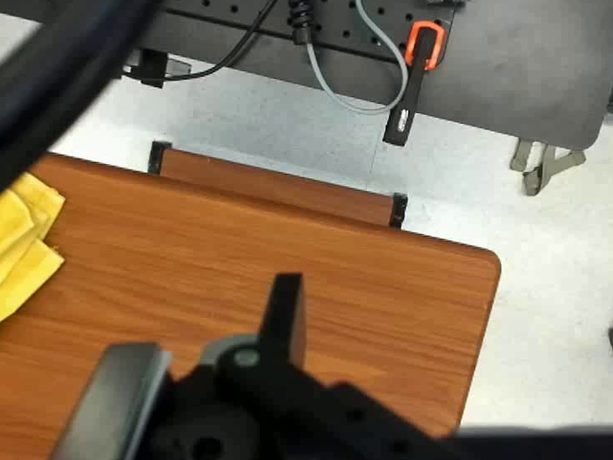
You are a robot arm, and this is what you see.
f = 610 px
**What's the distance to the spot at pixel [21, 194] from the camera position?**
54.1 cm

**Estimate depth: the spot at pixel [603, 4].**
47.4 cm

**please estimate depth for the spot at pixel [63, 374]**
59.2 cm

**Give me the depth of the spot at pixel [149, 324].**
57.1 cm

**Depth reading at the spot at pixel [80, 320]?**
57.9 cm

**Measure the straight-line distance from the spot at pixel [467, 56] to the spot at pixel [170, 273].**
31.8 cm

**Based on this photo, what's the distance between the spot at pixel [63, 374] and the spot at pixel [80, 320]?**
5.6 cm

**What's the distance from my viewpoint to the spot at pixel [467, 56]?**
49.7 cm

